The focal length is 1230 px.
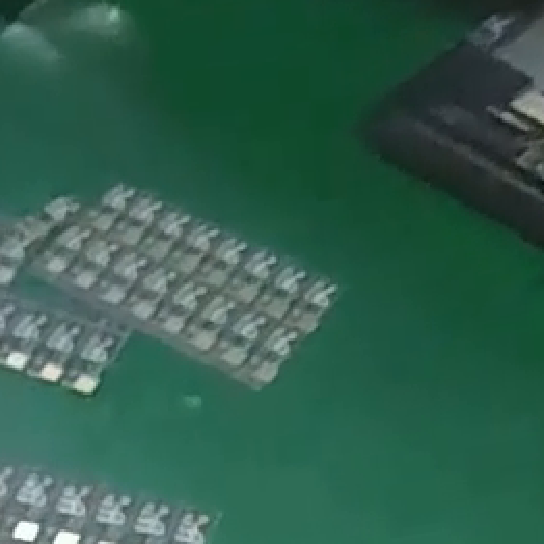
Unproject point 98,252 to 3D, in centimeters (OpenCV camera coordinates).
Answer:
(-5.9, -0.6, 42.2)

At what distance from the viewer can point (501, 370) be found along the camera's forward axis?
40.0cm

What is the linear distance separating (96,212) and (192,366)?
3.06 inches

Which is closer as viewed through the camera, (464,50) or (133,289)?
(133,289)

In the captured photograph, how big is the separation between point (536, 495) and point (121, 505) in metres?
0.12

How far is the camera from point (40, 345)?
1.297ft

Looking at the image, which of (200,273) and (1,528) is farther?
(200,273)

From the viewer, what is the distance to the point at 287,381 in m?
0.39

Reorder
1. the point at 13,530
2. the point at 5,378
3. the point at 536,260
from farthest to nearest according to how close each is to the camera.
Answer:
the point at 536,260
the point at 5,378
the point at 13,530

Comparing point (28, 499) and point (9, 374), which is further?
point (9, 374)

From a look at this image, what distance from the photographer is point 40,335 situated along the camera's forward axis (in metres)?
0.40

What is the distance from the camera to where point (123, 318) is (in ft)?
1.32

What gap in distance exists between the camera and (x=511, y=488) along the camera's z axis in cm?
36.8

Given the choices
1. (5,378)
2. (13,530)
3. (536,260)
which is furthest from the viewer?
(536,260)

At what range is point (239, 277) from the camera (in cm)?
41.6

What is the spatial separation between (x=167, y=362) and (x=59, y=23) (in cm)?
17.2

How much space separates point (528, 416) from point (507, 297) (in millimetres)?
52

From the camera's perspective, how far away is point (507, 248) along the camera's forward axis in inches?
17.43

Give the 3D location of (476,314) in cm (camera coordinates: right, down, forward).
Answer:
(7.0, 1.5, 41.9)

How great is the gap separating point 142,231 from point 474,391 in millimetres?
127

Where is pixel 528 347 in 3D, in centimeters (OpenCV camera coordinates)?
(8.6, 2.5, 40.9)

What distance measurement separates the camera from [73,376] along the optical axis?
0.39 m

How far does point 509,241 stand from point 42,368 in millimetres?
173
